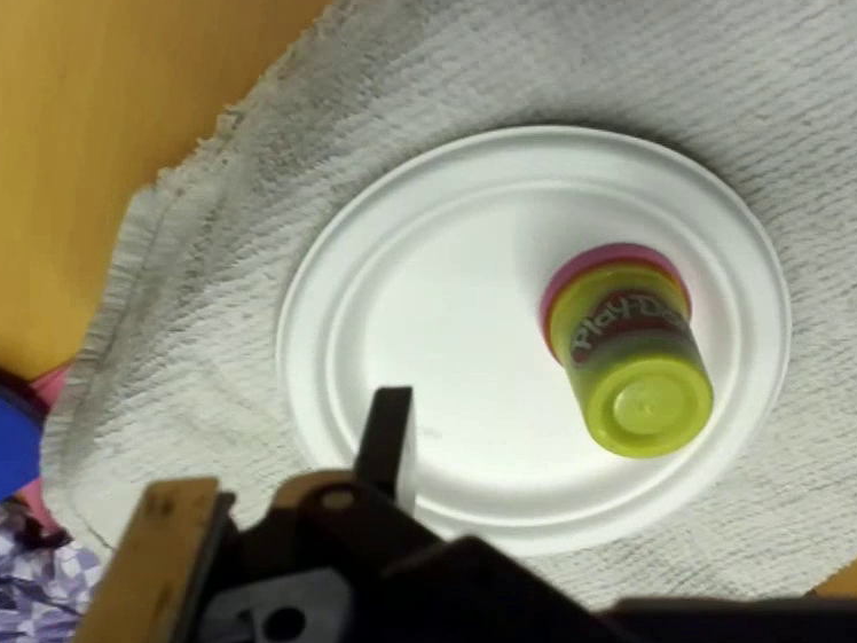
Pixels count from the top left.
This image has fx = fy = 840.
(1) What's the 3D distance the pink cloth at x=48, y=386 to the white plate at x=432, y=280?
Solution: 297 millimeters
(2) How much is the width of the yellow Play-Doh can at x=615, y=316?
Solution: 40 millimeters
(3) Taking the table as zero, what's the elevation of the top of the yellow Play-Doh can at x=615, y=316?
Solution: 195 millimeters
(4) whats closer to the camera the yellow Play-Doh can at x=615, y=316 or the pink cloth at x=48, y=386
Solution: The yellow Play-Doh can
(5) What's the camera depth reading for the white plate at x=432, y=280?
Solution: 277 millimeters
